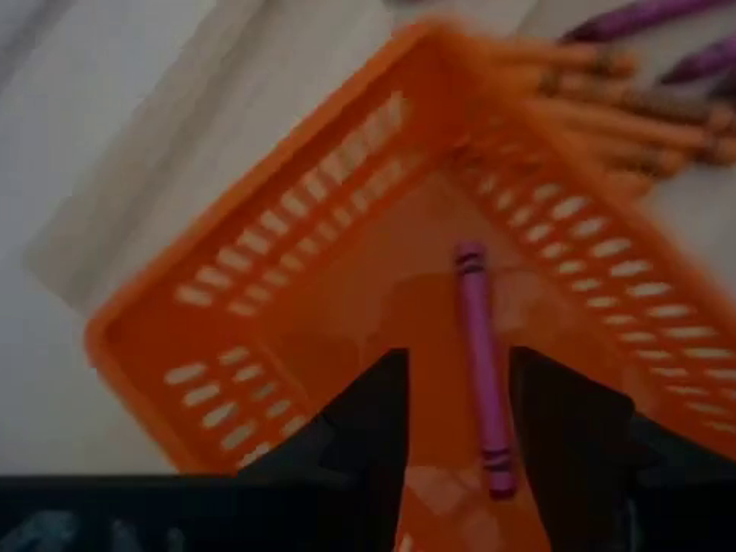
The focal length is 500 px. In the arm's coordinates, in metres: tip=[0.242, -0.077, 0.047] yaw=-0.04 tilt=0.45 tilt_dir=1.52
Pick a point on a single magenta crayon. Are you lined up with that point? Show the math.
Single magenta crayon: pixel (485, 368)
Where the gripper would land: (449, 355)
Offset right in the image ≈ 0.011 m
Offset up in the image ≈ -0.004 m
Image right, in the arm's axes = (cos(yaw), sin(yaw)) = (cos(-0.04), sin(-0.04)) = (0.999, -0.040)
Image up, in the arm's axes = (-sin(yaw), cos(yaw)) = (0.040, 0.999)
Move = offset right · image right + offset up · image up = 0.011 · (0.999, -0.040) + (-0.004) · (0.040, 0.999) = (0.011, -0.004) m
New position = tip + move = (0.242, -0.077) + (0.011, -0.004) = (0.253, -0.081) m
Length of the move = √(0.011² + (-0.004)²) = 0.012 m
Lined up (within 0.02 m)? 0.012 < 0.02, so yes
